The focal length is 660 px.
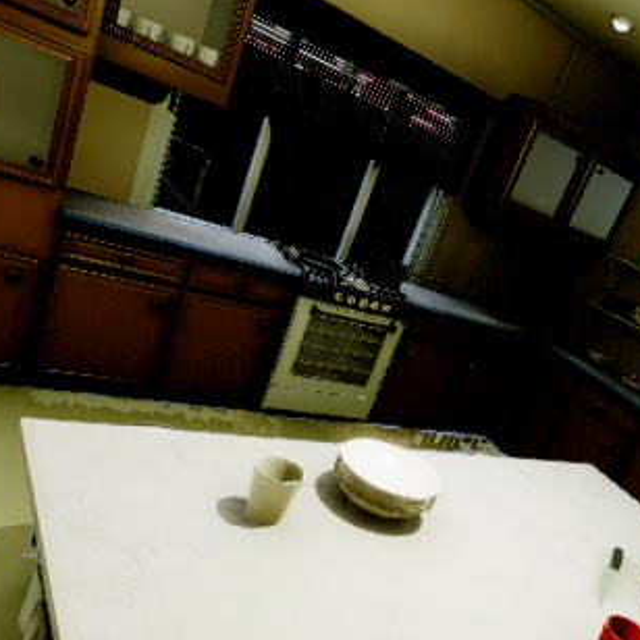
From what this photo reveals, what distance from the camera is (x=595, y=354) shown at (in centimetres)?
437

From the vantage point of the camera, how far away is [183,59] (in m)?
3.32

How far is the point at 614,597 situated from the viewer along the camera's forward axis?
64.6 inches

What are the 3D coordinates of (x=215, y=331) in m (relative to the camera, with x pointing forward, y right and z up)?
(3.65, -0.51, -0.09)

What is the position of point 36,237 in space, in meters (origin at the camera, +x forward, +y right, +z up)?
(3.19, -1.17, 0.31)

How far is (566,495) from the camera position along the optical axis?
221 cm

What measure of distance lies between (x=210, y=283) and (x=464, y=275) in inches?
87.4

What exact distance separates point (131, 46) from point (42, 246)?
943 mm

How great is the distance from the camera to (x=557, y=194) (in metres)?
4.64

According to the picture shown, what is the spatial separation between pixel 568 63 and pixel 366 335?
7.91 feet

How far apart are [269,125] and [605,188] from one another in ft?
8.65

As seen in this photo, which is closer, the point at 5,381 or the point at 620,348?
the point at 5,381

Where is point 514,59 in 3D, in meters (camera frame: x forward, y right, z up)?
(4.50, 1.32, 1.69)

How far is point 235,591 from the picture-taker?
4.11ft

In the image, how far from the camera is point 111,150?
382 centimetres

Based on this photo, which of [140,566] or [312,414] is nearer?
[140,566]

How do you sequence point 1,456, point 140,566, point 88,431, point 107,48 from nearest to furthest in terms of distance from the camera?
point 140,566 → point 88,431 → point 1,456 → point 107,48

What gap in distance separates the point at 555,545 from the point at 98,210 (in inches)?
101

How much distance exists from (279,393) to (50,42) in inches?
75.4

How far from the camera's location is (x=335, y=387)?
403 centimetres

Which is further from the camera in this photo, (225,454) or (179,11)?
(179,11)

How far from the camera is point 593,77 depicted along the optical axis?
480 cm

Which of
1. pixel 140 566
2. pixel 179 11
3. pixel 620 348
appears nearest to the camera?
pixel 140 566
